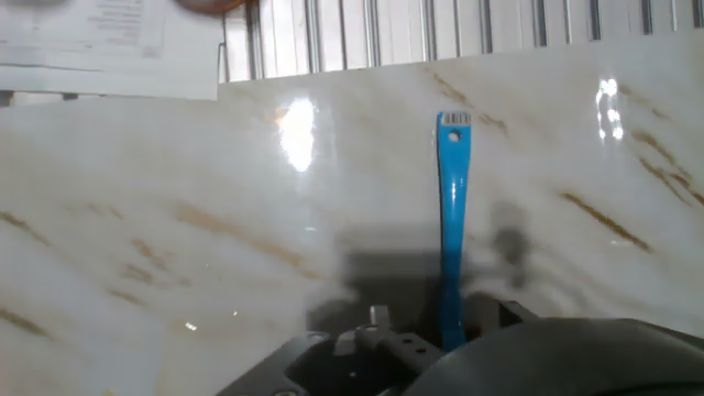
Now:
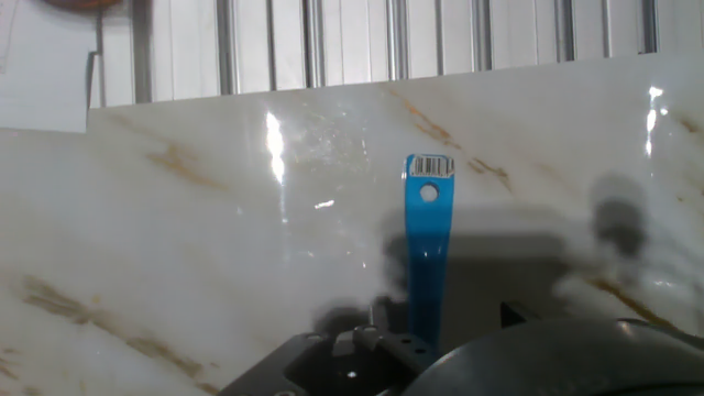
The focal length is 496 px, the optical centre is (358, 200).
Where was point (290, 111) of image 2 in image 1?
[358, 84]
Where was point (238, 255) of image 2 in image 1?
[319, 194]
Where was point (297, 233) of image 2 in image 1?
[364, 178]
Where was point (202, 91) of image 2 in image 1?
[297, 71]
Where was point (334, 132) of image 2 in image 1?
[392, 101]
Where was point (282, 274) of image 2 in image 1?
[352, 208]
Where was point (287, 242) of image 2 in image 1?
[356, 185]
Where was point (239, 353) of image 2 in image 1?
[321, 267]
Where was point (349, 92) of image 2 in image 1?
[403, 71]
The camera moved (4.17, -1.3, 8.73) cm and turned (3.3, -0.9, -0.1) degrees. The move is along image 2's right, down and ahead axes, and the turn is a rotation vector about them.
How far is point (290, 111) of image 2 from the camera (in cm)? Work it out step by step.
In image 1: (358, 84)
Lens distortion: small
With the camera's turn undone = (358, 84) rotated by (-3.3, 0.9, 0.1) degrees = (366, 114)
Parallax in x = 366 - 290 = 76 px
Pixels from centre = 366 - 358 = 8 px
Depth = (focal length × move right - pixels from centre × move ahead) / parallax = (496 × 4.17 - 8 × 8.73) / 76 = (2068.32 - 69.84) / 76 = 1998.48 / 76 = 26.3 cm
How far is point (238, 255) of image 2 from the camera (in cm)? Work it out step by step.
In image 1: (319, 194)
Lens distortion: small
With the camera's turn undone = (319, 194) rotated by (-3.3, 0.9, 0.1) degrees = (327, 223)
Parallax in x = 327 - 238 = 89 px
Pixels from centre = 327 - 358 = -31 px
Depth = (focal length × move right - pixels from centre × move ahead) / parallax = (496 × 4.17 - (-31) × 8.73) / 89 = (2068.32 - (-270.63)) / 89 = 2338.95 / 89 = 26.3 cm
